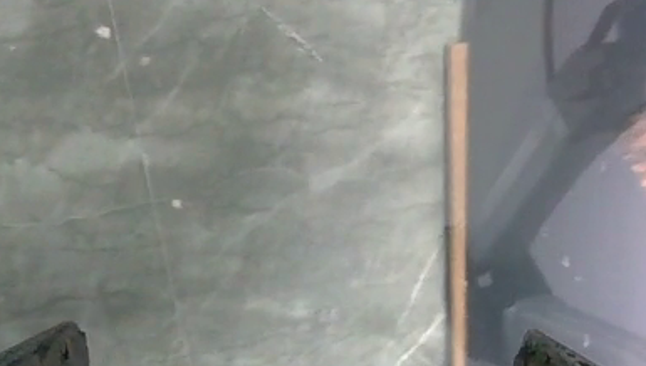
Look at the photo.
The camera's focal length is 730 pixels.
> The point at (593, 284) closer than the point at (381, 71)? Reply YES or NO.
NO
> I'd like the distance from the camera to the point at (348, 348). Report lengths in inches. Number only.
8.8
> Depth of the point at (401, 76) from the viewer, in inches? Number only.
8.1
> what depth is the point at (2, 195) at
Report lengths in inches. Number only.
6.4
